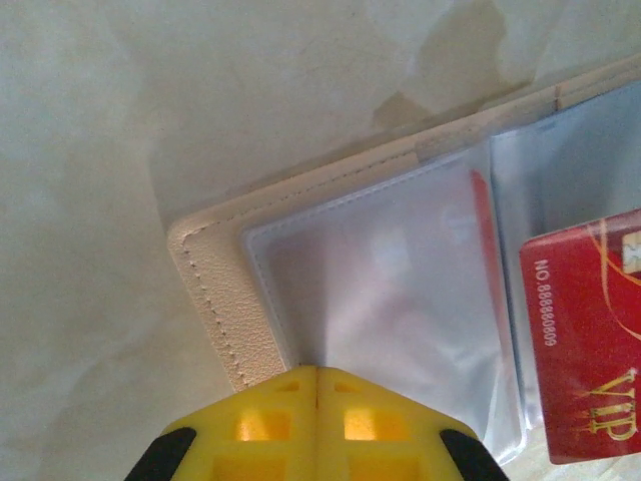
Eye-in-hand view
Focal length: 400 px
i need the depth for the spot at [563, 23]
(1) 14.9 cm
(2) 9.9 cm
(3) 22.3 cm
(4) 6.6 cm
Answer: (2)
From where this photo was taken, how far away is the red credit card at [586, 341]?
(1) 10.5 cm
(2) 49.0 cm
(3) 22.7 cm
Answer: (1)
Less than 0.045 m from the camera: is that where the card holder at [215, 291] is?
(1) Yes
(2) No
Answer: (2)
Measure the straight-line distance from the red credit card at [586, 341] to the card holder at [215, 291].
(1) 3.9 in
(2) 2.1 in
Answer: (1)
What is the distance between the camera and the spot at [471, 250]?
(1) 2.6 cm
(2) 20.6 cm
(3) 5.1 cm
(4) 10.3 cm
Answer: (4)
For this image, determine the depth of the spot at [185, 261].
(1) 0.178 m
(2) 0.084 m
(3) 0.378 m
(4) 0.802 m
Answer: (2)
